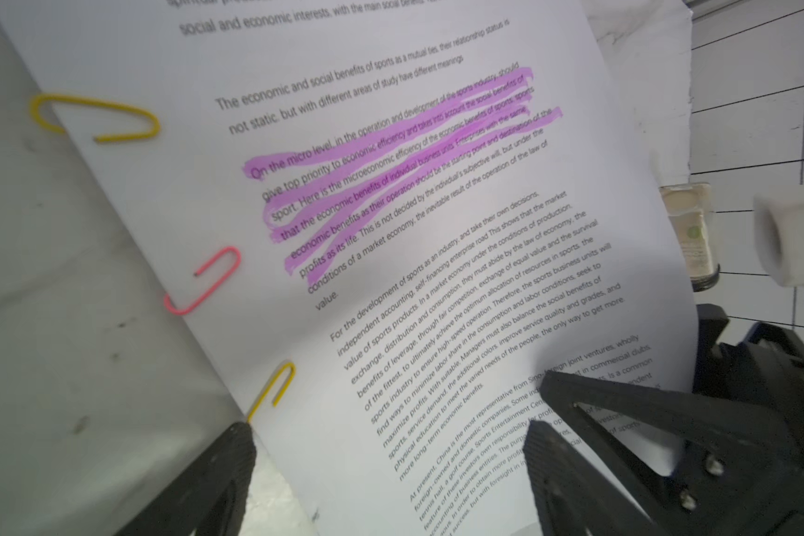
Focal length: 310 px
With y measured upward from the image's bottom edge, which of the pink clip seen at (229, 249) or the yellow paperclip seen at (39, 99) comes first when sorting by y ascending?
the pink clip

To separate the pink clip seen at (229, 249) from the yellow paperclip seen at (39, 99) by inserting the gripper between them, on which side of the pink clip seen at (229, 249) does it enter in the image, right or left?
left

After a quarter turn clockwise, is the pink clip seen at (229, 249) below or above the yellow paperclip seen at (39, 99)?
below

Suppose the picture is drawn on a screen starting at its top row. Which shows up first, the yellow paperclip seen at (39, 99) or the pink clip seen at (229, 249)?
the yellow paperclip

